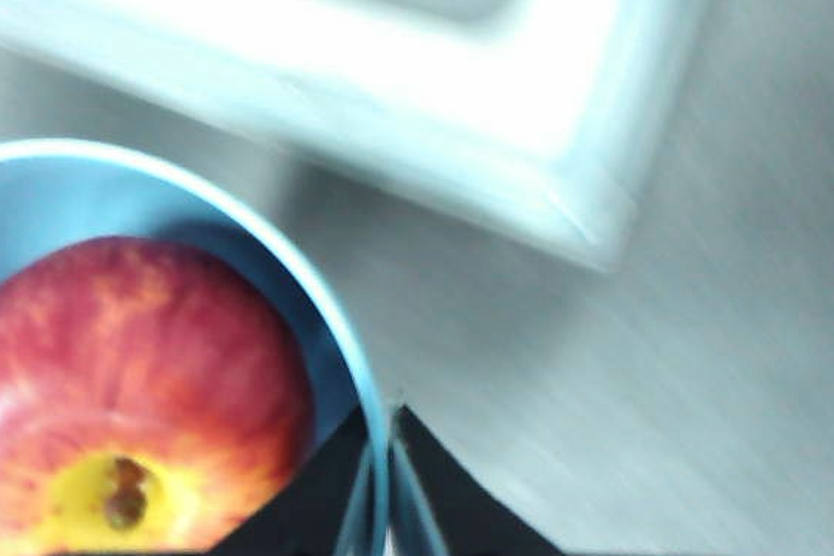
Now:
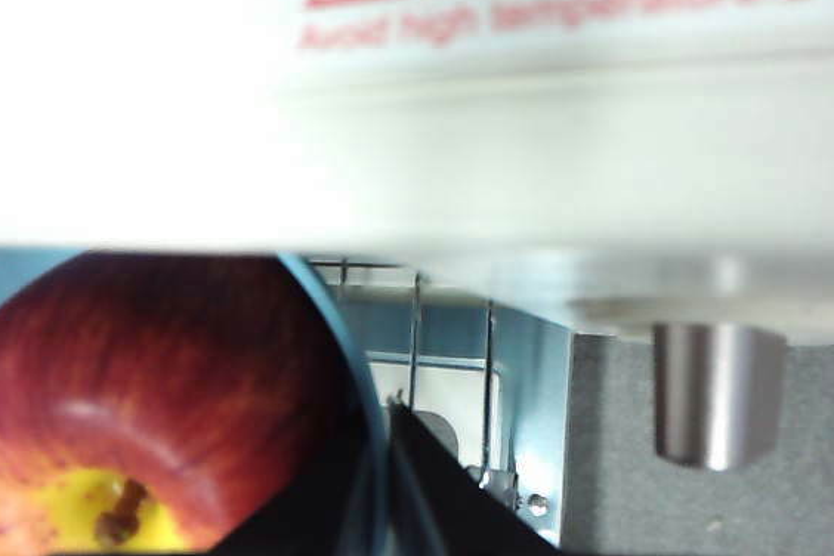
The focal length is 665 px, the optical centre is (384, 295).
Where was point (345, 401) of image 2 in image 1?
moved
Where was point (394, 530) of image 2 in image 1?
on the gripper
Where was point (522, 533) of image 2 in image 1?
on the gripper
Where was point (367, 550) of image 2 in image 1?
on the gripper
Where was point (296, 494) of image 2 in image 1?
on the gripper
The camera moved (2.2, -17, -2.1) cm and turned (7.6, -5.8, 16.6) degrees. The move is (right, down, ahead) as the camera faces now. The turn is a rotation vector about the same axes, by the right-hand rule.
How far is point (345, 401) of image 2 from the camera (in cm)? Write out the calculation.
Same point in image 1: it moved, so can't triangulate
Depth ≈ 12.5 cm
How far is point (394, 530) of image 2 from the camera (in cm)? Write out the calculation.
Same point in image 1: it moves with the camera, so can't triangulate
Depth ≈ 11.2 cm
